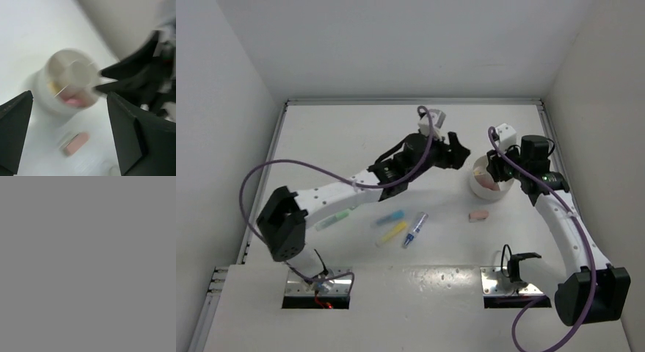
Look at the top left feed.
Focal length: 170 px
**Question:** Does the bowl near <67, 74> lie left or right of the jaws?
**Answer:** left

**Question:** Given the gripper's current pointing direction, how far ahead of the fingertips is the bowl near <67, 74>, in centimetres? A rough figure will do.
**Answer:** 14 cm

